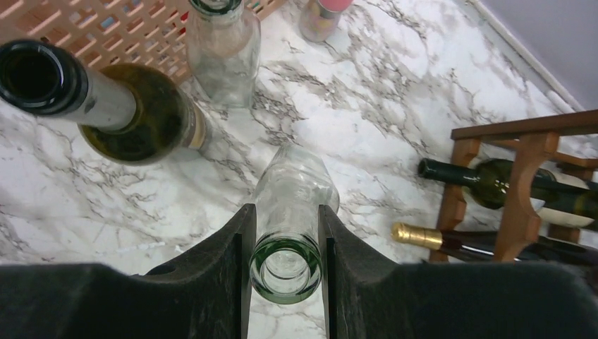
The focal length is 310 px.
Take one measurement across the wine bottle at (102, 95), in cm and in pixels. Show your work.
True size: about 5.5 cm
Edge pixels: (91, 146), (110, 66)
Size in pixels = sqrt((110 - 91)^2 + (146 - 66)^2) = 82 px
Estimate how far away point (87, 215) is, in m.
0.381
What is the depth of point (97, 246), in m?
0.385
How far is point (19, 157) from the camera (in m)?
0.365
